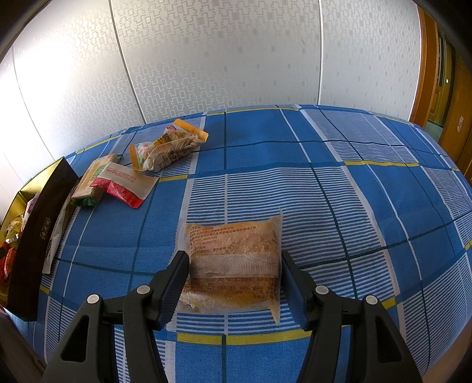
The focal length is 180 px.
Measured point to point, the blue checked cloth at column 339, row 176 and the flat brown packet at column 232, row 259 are 5.7 inches apart.
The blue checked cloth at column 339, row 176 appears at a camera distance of 6.7 inches.
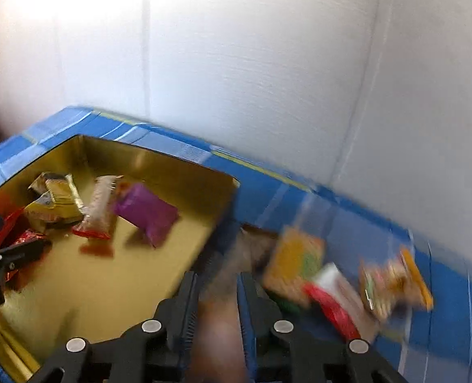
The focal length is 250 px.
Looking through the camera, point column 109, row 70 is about 19.0 inches away.
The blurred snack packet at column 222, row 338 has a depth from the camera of 7.0 inches.
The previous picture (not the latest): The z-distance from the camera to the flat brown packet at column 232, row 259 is 4.1 inches.
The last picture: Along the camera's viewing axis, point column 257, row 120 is 15.7 inches out.
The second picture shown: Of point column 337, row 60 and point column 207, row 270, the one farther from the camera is point column 337, row 60.
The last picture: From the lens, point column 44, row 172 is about 11.3 inches away.
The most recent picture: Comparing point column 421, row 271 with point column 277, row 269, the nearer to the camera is point column 277, row 269.
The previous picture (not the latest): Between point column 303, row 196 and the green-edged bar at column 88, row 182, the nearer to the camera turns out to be point column 303, row 196.
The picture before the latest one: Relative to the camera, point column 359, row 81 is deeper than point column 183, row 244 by 5.1 inches.
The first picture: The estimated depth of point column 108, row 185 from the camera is 7.1 inches.
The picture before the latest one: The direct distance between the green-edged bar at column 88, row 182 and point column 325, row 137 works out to 13.3 inches.
